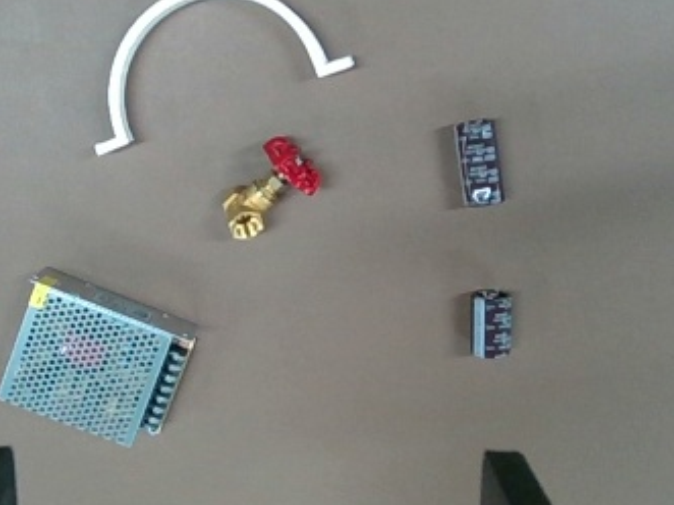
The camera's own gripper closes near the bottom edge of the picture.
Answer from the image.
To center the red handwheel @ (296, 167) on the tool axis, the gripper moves 1 cm right and 5 cm up.
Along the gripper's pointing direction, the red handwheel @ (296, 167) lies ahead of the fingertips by 40 cm.
